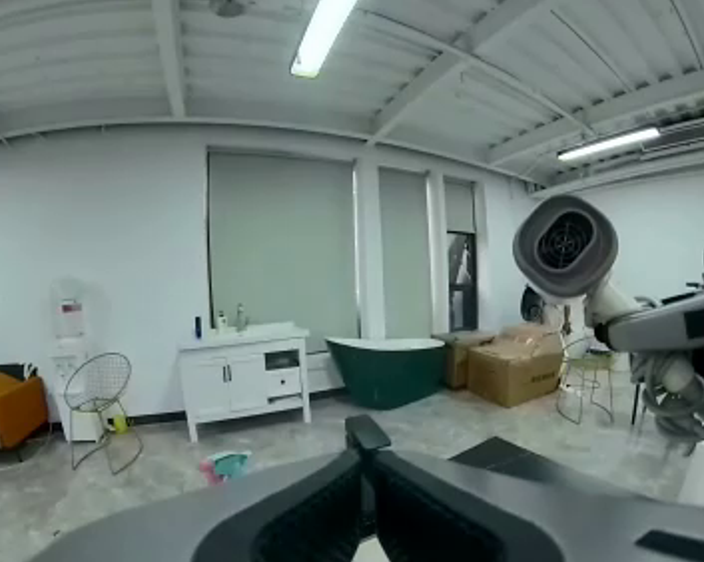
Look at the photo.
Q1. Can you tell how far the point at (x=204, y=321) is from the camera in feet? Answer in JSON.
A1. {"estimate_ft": 8.2}

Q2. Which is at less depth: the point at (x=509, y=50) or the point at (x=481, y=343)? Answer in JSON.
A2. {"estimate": "point at (x=509, y=50)"}

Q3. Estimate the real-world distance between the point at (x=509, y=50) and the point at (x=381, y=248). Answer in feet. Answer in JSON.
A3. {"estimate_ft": 7.2}

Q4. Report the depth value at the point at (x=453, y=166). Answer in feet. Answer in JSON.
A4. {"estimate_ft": 12.2}

